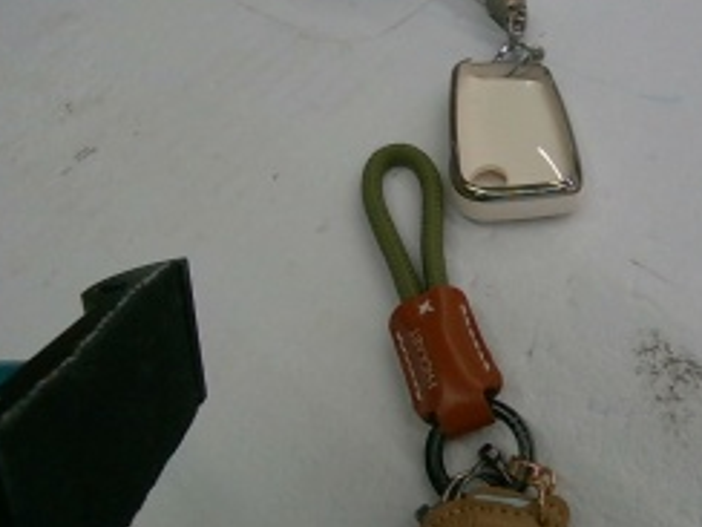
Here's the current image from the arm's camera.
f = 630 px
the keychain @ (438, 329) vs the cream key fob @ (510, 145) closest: the keychain
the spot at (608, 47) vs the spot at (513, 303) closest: the spot at (513, 303)
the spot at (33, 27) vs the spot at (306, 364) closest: the spot at (306, 364)
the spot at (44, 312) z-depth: 21.5 centimetres
